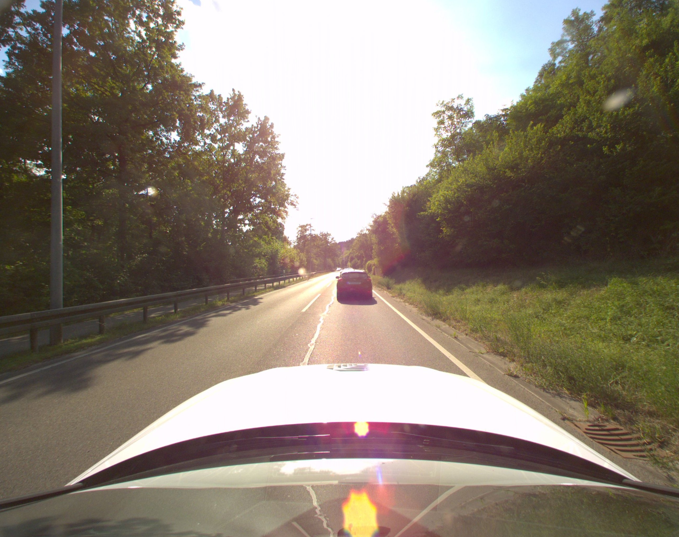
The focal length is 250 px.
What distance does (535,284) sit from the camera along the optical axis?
7.57 metres

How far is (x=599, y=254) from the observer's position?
7.65 meters

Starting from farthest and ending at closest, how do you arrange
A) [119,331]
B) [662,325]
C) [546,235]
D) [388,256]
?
[388,256], [546,235], [119,331], [662,325]

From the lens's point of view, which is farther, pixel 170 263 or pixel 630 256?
pixel 170 263

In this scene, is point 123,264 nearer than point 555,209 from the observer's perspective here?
No

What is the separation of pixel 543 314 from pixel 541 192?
16.4 feet

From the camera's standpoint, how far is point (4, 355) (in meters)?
4.78

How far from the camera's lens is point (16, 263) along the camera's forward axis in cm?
893

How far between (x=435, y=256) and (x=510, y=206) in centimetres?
716

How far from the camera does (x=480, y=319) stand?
6.53 m

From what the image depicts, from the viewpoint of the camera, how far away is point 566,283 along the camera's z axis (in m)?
6.67

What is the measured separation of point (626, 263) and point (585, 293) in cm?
221

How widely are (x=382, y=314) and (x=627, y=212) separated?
749 centimetres

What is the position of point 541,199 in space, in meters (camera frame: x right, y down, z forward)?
(7.13, -2.39, 8.88)

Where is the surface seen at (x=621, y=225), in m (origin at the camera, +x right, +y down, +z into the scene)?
(9.88, -1.48, 8.74)

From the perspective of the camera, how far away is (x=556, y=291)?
6.56 metres

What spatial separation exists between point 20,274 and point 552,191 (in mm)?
16763

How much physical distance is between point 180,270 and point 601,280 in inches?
709

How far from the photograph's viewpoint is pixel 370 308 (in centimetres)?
967

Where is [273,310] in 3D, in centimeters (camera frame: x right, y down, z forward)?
(-240, 153, 937)

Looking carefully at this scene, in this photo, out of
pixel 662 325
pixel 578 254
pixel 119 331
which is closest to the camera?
pixel 662 325

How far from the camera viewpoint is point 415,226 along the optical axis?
18.4 m

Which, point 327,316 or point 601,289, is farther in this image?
point 327,316
